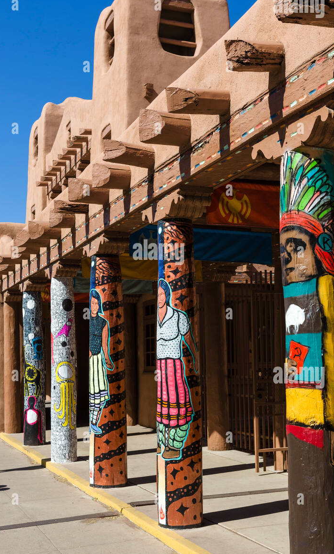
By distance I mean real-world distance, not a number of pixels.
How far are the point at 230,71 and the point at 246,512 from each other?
456 centimetres

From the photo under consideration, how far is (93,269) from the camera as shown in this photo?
888 centimetres

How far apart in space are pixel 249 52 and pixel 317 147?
81 centimetres

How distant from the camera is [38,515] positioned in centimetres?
763

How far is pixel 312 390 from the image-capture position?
4406 mm

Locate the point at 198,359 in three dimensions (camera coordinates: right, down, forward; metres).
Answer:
(0.32, 0.86, 6.76)

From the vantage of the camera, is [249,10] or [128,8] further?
[128,8]

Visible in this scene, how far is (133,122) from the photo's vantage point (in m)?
8.12

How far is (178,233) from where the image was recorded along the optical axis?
6.70 meters

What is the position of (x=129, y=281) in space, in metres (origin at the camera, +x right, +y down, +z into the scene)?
(-0.79, 0.09, 13.70)

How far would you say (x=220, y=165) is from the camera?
5.80 m

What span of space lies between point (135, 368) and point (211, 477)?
686 centimetres

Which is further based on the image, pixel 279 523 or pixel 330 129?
pixel 279 523

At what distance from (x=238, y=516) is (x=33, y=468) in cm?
519

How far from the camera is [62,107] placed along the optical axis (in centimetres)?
1728

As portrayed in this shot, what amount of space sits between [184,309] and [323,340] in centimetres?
240

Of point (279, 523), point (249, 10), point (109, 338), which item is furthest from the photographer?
point (109, 338)

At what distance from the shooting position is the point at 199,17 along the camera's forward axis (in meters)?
9.79

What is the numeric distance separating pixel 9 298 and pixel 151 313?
3.32 m

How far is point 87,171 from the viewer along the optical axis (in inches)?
362

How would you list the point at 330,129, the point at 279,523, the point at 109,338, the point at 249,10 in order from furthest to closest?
the point at 109,338, the point at 279,523, the point at 249,10, the point at 330,129

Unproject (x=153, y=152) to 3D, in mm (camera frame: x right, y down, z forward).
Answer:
(-141, -1344, 7068)
